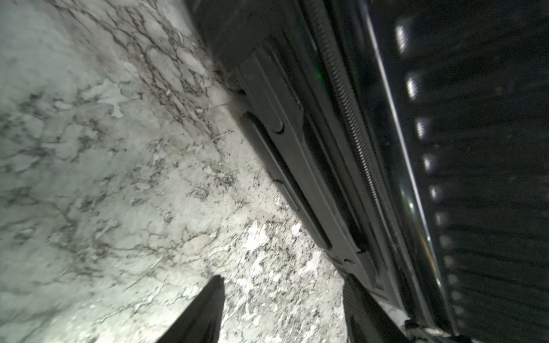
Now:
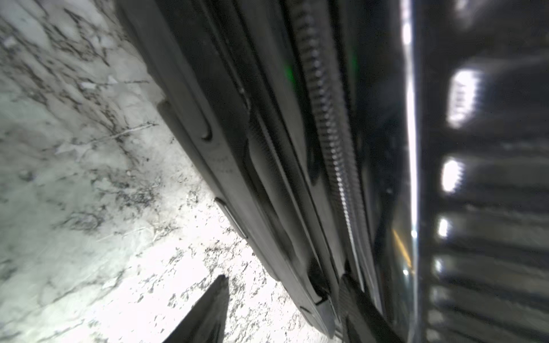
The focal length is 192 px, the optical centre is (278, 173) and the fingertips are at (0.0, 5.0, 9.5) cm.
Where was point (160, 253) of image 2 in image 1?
[238, 219]
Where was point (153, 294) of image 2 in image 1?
[236, 248]
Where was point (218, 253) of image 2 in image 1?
[274, 225]
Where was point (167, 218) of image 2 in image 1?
[242, 195]
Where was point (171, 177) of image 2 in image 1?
[242, 167]
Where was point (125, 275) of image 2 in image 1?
[221, 231]
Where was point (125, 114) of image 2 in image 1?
[217, 126]
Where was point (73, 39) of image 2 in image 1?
[192, 85]
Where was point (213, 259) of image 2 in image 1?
[272, 230]
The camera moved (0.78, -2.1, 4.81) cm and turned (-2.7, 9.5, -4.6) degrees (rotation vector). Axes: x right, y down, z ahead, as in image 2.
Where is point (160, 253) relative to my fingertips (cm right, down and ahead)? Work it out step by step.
Same point in image 1: (238, 219)
Lens distortion: small
Without the rotation = (238, 219) rotated by (2.7, -9.5, 4.6) degrees = (200, 207)
Parallax in y = 207 - 253 = -46 px
Pixels from centre = 207 - 173 = 34 px
Depth = (focal length * move down - pixels from centre * move ahead) / parallax = (192 * (-2.1) - 34 * 4.81) / (-46) = (-403.2 - 163.54) / (-46) = -566.74 / (-46) = 12.3 cm
Right of the camera ≈ -7.6 cm
Down from the camera ≈ 4.8 cm
From the fingertips = (right, down, depth) - fingertips = (-7.6, 4.8, 12.3) - (0.0, 5.0, 9.5) = (-7.6, -0.2, 2.8) cm
Would closing now pinch that exact spot? no
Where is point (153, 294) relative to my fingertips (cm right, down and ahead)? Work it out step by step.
Same point in image 1: (236, 248)
Lens distortion: small
Without the rotation = (236, 248) rotated by (2.7, -9.5, 4.6) degrees = (196, 236)
Parallax in y = 236 - 294 = -58 px
Pixels from centre = 236 - 173 = 63 px
Depth = (focal length * move down - pixels from centre * move ahead) / parallax = (192 * (-2.1) - 63 * 4.81) / (-58) = (-403.2 - 303.03) / (-58) = -706.23 / (-58) = 12.2 cm
Right of the camera ≈ -8.0 cm
Down from the camera ≈ 7.2 cm
From the fingertips = (right, down, depth) - fingertips = (-8.0, 7.2, 12.2) - (0.0, 5.0, 9.5) = (-8.0, 2.2, 2.7) cm
Would closing now pinch that exact spot? no
